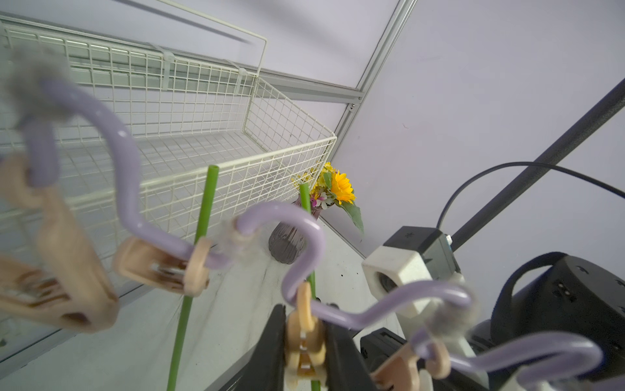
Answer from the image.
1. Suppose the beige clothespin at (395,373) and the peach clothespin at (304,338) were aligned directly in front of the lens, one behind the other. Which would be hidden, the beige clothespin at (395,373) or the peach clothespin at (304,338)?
The beige clothespin.
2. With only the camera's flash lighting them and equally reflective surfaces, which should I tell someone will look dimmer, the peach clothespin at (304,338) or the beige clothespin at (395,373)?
The beige clothespin.
